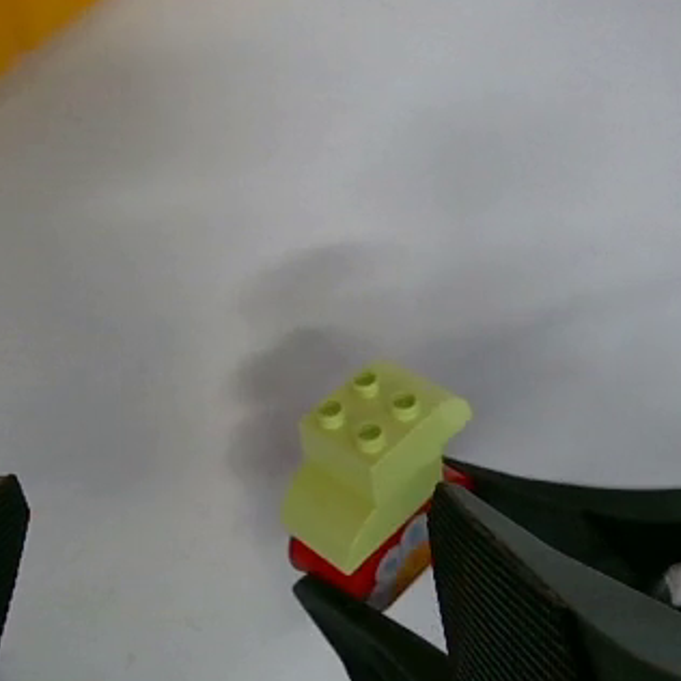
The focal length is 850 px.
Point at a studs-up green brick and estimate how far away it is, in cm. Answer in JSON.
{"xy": [376, 438], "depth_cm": 25.0}
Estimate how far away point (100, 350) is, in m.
0.29
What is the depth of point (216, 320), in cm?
31.3
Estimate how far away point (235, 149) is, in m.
0.29
